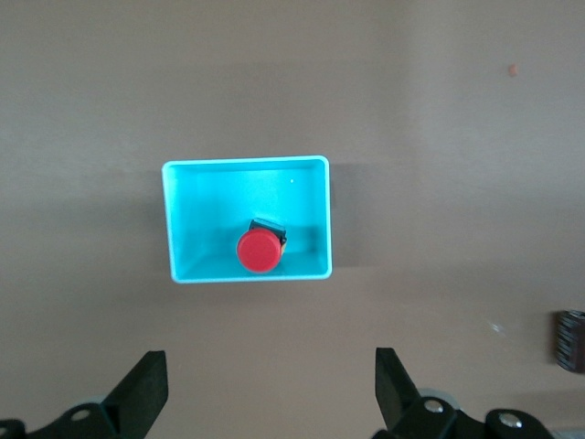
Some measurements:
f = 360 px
**Question:** is it lined up with the red button within 0.9 in or not
**Answer:** Nope.

**Question:** Estimate the camera's range to the red button. Report lengths in inches.
**Answer:** 11.8 in.

